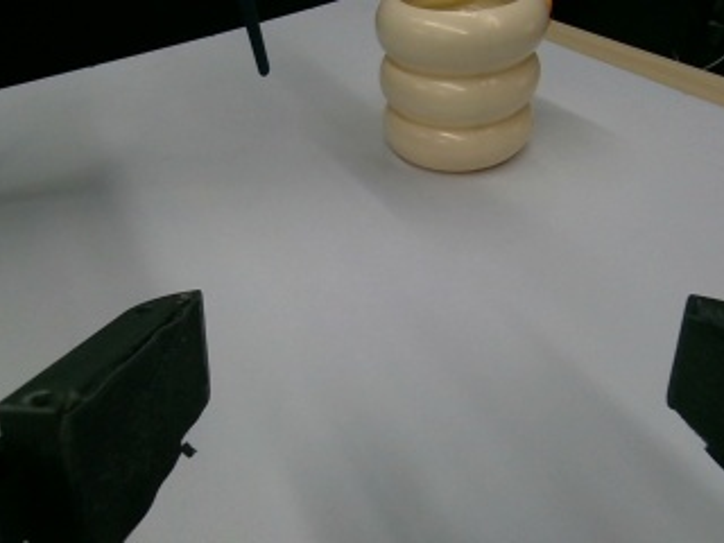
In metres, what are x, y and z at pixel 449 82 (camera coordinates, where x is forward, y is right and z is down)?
(0.282, 0.051, -0.110)

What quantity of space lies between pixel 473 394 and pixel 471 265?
79 mm

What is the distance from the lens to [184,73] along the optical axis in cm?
47.9

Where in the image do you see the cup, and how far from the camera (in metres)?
[460, 87], 0.282 metres

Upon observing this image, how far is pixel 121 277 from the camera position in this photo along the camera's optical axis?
283 mm

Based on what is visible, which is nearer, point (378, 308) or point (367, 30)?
point (378, 308)

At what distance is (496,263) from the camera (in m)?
0.26

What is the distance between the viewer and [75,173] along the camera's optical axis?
368 millimetres

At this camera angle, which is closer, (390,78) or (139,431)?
(139,431)

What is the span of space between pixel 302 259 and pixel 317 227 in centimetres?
2.8

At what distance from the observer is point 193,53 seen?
0.51 metres

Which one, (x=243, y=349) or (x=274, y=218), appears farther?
(x=274, y=218)

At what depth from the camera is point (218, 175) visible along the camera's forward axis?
1.141 feet

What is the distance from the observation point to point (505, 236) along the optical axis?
277 millimetres

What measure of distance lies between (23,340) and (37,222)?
0.10m

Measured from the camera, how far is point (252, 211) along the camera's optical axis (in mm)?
315

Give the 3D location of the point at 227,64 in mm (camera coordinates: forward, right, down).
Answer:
(486, -131, -202)

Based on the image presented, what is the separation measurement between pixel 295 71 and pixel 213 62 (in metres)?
0.09
